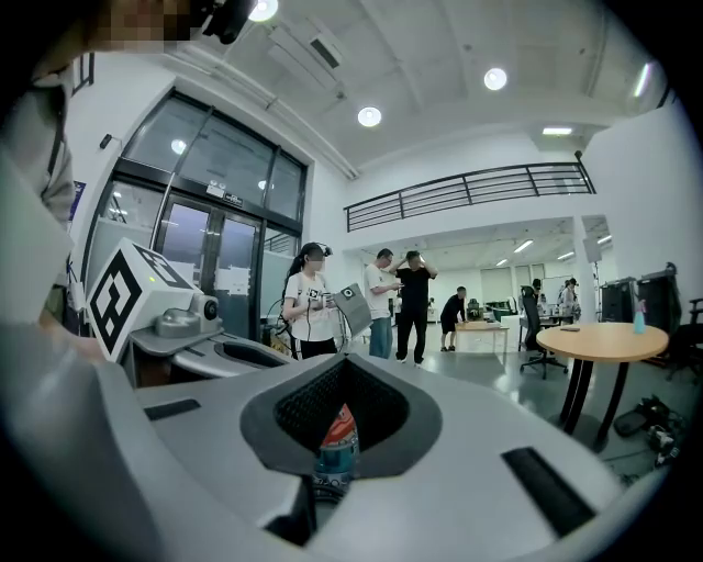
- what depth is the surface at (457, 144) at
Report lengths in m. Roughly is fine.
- 3.03 m
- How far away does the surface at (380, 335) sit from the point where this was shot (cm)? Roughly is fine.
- 207 cm
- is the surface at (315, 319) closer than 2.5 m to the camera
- yes
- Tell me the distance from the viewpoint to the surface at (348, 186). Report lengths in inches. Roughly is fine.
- 190 in
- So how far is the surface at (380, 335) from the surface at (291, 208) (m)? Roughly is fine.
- 3.31 m
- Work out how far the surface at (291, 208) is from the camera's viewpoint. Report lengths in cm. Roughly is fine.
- 363 cm
